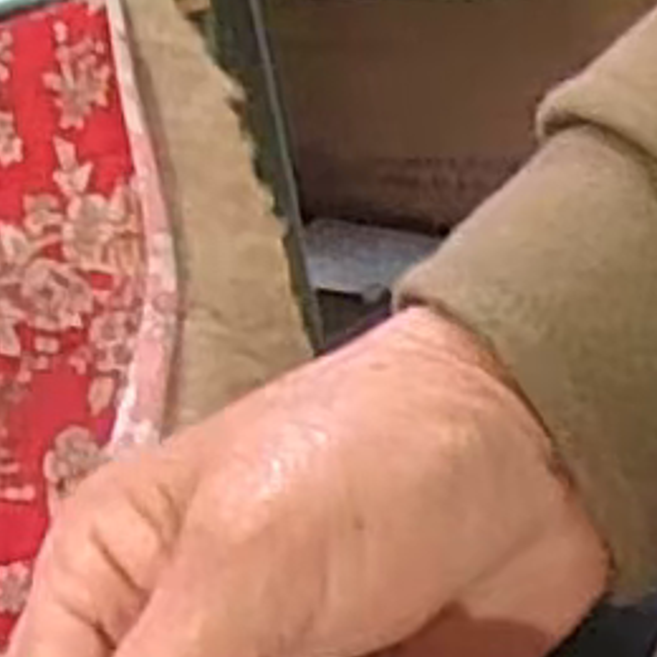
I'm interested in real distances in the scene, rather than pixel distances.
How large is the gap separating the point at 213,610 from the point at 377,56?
0.803 m

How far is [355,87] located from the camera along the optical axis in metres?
1.046

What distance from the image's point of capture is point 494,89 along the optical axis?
102.8 centimetres

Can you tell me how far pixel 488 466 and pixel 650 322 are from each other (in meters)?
0.037

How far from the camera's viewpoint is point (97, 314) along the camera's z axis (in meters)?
0.376

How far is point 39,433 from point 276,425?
0.121m

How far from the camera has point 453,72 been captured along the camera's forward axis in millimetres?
1015

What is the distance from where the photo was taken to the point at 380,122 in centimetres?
107.5

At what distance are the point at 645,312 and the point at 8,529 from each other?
0.155m

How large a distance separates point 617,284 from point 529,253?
0.015 meters

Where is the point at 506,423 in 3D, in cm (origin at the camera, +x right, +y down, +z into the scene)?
(2.8, 1.5, 26.0)

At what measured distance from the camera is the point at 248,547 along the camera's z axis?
24.0 centimetres

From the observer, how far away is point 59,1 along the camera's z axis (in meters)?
0.425

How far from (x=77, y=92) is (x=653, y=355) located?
0.624 feet

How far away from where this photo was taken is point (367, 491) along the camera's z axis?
246 mm

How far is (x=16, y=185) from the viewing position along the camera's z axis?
396 mm

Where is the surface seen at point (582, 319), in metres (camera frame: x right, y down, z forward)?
(0.041, -0.001, 0.265)

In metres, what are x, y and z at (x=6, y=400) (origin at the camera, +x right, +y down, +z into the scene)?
(-0.073, 0.016, 0.370)
